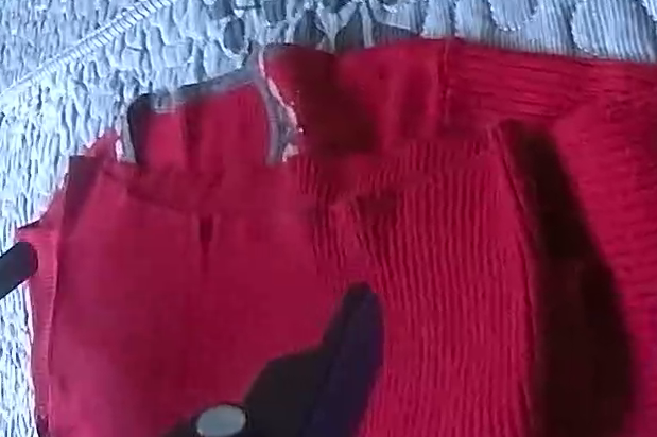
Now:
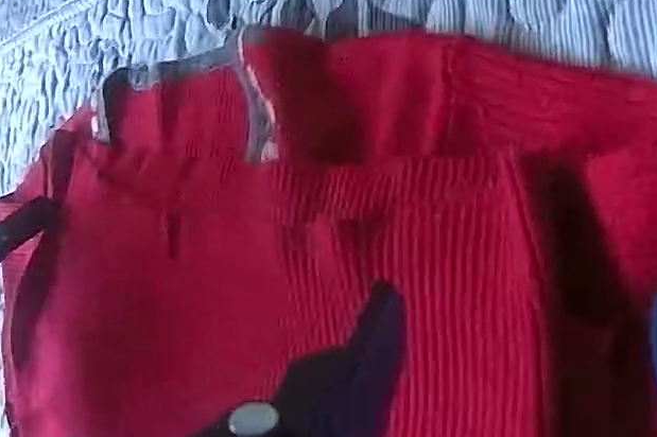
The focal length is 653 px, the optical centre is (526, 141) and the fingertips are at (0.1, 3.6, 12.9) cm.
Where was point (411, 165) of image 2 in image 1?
[415, 148]
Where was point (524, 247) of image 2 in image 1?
[513, 204]
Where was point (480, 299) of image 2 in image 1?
[478, 251]
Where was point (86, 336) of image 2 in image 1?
[120, 345]
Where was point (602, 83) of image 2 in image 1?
[569, 66]
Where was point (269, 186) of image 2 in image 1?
[292, 181]
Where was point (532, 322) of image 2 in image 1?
[521, 267]
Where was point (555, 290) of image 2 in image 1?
[539, 236]
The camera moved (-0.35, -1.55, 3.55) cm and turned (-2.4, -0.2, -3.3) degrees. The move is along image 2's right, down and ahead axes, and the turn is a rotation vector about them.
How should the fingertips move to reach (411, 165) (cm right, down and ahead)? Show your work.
Same point in image 1: (415, 148)
Lens distortion: small
Without the rotation = (415, 148) rotated by (2.4, 0.2, 3.3) degrees = (418, 114)
Parallax in y = 114 - 165 = -51 px
Pixels from centre = 114 - 141 = -27 px
Depth = (focal length * move down - pixels from centre * move ahead) / parallax = (653 * (-1.55) - (-27) * 3.55) / (-51) = (-1012.15 - (-95.85)) / (-51) = -916.3 / (-51) = 18.0 cm
Right of the camera = (x - centre x) * depth / focal length = (411 - 526) * 18.0 / 653 = -3.2 cm
Down from the camera = (y - centre y) * depth / focal length = (165 - 141) * 18.0 / 653 = 0.7 cm
From the fingertips = (right, down, depth) - fingertips = (-3.2, 0.7, 18.0) - (0.1, 3.6, 12.9) = (-3.3, -2.9, 5.1) cm
Between the fingers? no
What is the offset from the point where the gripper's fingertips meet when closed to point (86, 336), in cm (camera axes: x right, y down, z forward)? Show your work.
Same point in image 1: (120, 345)
Lens distortion: too large to triangulate
Depth by eye ≈ 26.0 cm
Right of the camera ≈ -21.9 cm
Down from the camera ≈ 9.7 cm
From the fingertips = (right, down, depth) - fingertips = (-21.9, 9.7, 26.0) - (0.1, 3.6, 12.9) = (-22.0, 6.1, 13.1) cm
Between the fingers? no
